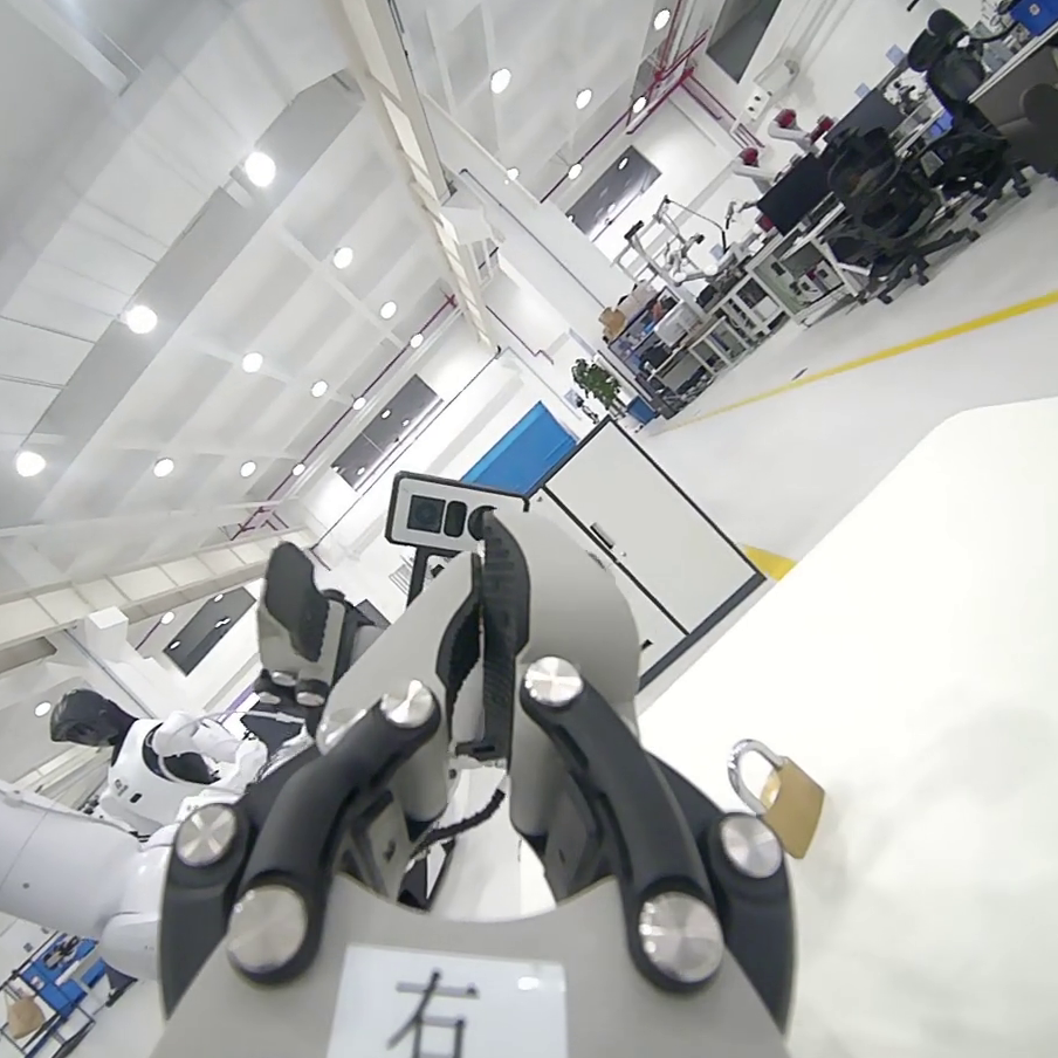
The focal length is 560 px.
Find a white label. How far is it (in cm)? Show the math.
Pixel: (418, 1022)
Edges: (334, 1014), (566, 1037)
Apparent size = sqrt((566 - 334)^2 + (1037 - 1014)^2) = 233 px
Physical size: about 2.3 cm
Depth = focal length * physical size / apparent size = 560 * 2.3 / 233 = 5.5 cm
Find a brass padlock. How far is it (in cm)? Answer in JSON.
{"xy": [788, 803], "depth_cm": 31.0}
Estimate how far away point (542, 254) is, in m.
5.258
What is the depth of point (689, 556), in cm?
199.1
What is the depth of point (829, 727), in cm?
36.1
